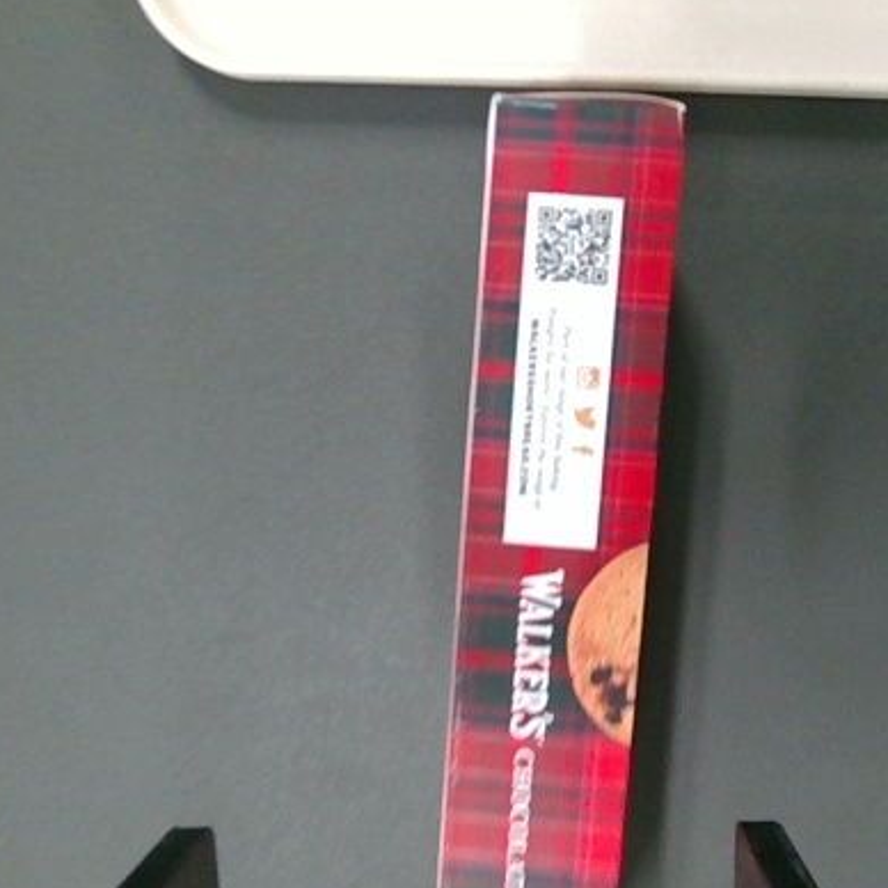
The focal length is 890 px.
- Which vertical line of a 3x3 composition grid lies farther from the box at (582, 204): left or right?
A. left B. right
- A
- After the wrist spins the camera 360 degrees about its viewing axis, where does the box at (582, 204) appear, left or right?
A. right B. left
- A
